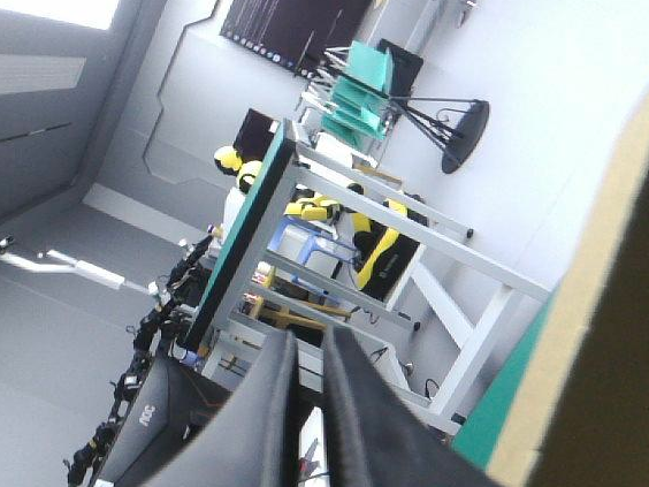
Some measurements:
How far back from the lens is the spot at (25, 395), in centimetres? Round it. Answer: 338 centimetres
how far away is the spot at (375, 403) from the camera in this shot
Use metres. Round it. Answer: 0.09 metres
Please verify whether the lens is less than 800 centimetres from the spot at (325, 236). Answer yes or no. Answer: yes
